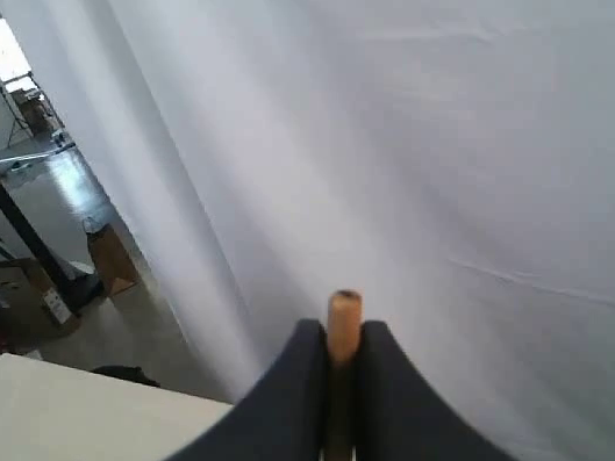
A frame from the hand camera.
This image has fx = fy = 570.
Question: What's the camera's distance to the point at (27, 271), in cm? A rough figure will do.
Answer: 258 cm from the camera.

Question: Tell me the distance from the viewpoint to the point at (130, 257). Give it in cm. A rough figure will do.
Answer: It's 313 cm away.

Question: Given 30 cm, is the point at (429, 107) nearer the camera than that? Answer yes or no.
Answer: No.

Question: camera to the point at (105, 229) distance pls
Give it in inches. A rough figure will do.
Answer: It's about 112 in away.

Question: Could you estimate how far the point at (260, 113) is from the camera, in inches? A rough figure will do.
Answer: That's 28 in.

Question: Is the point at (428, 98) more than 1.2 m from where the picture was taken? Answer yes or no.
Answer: No.

